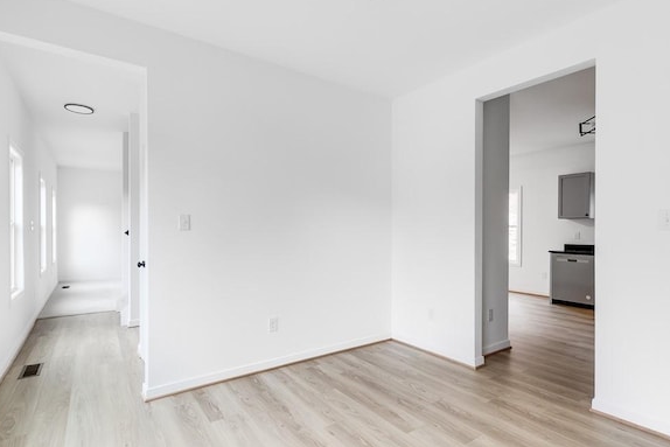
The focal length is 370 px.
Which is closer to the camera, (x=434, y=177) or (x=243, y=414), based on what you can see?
(x=243, y=414)

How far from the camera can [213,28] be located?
8.66 feet

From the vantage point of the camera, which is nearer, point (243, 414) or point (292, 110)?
point (243, 414)

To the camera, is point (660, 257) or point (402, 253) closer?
point (660, 257)

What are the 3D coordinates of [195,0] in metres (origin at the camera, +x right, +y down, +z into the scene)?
(-0.87, -1.39, 2.33)

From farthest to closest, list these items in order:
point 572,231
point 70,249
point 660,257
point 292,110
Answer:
point 70,249
point 572,231
point 292,110
point 660,257

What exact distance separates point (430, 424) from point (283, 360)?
140 cm

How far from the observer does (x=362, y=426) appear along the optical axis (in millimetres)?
2239

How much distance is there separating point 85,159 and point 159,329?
20.6 feet

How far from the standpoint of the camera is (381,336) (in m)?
3.93

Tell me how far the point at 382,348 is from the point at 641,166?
2547 millimetres

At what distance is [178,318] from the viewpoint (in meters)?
2.68

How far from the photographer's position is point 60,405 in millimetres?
2428

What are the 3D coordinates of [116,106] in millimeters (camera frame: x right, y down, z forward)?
(-2416, -1285, 4056)

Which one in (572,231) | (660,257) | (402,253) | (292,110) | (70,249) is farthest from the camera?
(70,249)

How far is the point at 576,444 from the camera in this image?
6.80ft

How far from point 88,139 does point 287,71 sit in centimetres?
414

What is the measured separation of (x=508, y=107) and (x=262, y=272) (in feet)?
9.43

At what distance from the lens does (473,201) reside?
3.27m

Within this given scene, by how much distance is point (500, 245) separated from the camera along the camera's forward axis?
149 inches

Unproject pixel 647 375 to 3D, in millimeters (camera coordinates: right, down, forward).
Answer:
(1839, 897, 2234)

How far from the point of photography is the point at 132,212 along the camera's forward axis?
14.0 feet

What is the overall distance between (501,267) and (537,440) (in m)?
1.91
